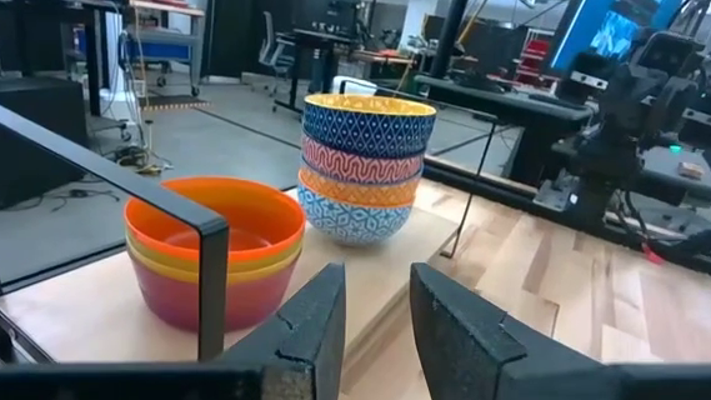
Prompt: Tell me the distance between the camera and the surface at 58,1.
Response: approximately 2.46 m

Prompt: Tell me the distance between the camera and the surface at 210,136.
Response: approximately 3.79 m

Prompt: Tell me the distance between the camera and the surface at 115,171.
Response: approximately 0.14 m

Prompt: Tell me the distance between the camera and the surface at 178,253.
Response: approximately 0.23 m

Prompt: Tell me the distance between the camera and the surface at 24,183.
Response: approximately 2.03 m

Prompt: Tell me the distance between the camera and the surface at 100,81.
Response: approximately 3.24 m

